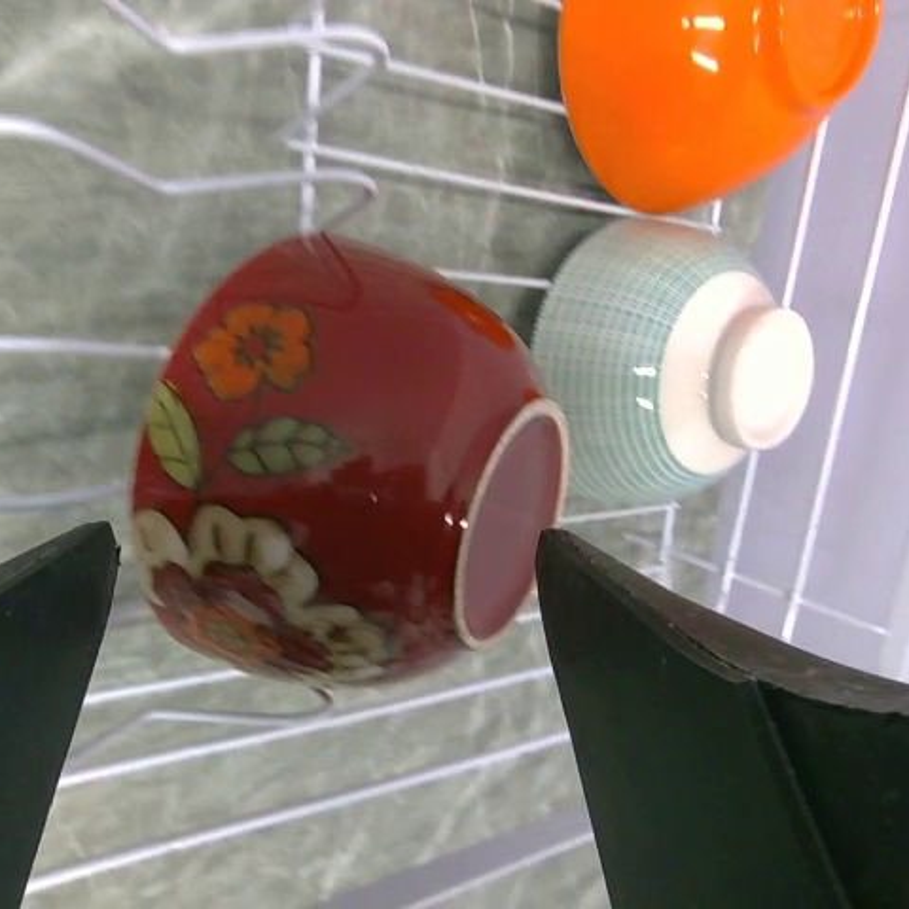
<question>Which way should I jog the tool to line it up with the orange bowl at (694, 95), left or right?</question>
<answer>Right, I think.</answer>
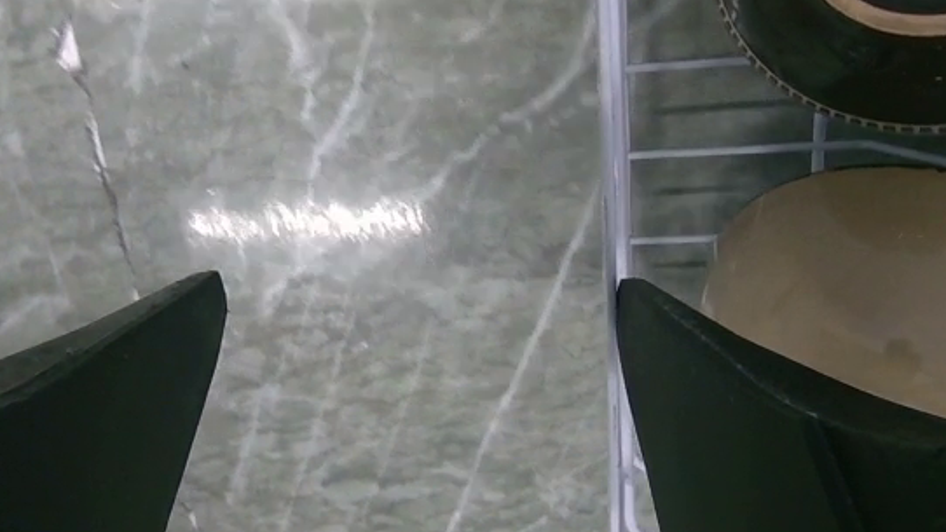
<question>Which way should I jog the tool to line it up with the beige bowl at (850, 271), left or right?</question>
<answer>Right, I think.</answer>
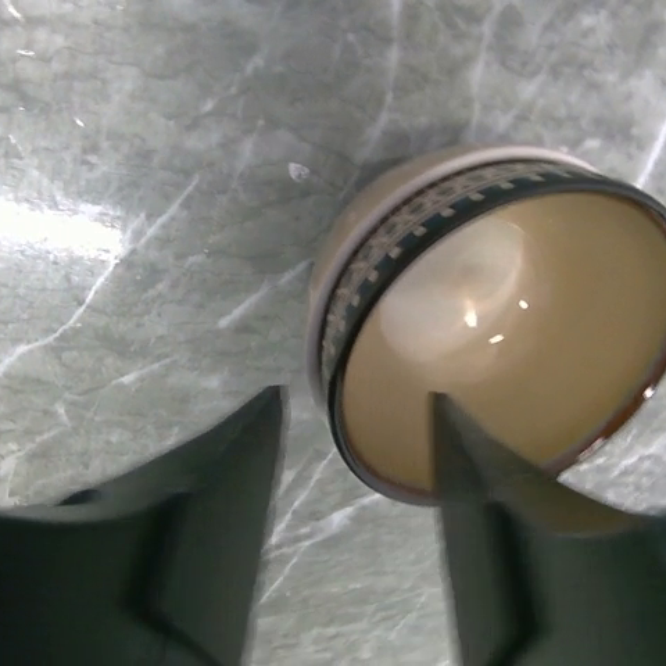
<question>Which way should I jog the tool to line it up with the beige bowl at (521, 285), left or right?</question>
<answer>Right, I think.</answer>
